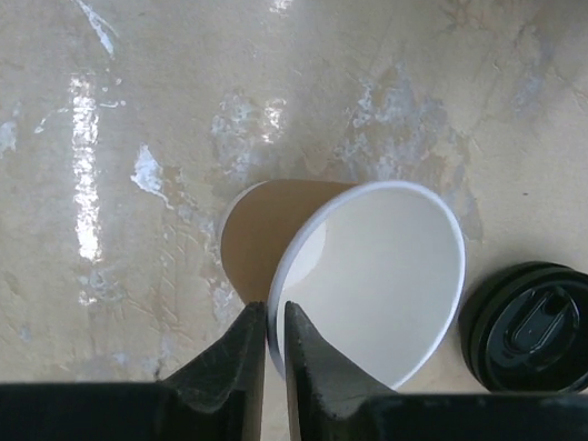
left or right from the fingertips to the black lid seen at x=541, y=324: right
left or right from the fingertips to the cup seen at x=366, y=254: right
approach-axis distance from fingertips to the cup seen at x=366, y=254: 41 mm
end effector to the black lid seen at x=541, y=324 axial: 60 mm
